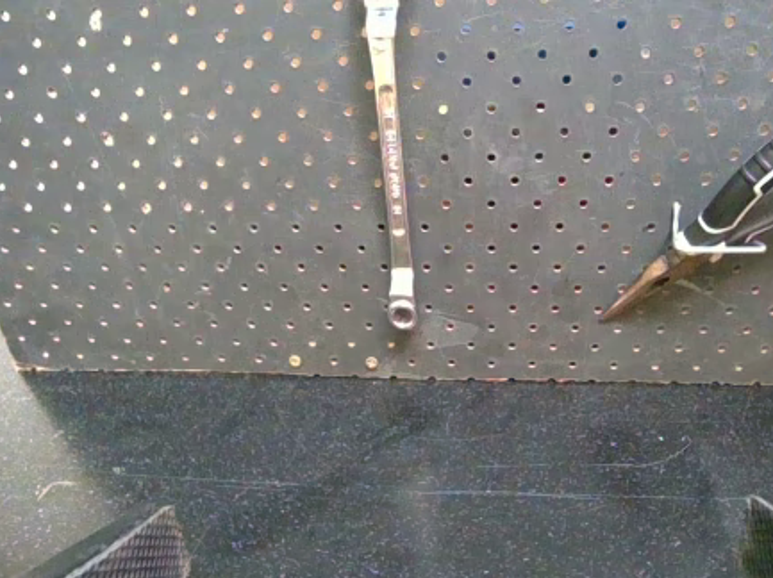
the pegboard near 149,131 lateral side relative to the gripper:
left
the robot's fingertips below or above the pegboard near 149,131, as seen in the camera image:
below
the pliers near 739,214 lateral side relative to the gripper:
right
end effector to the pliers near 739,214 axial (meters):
0.22
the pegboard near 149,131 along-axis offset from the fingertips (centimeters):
26
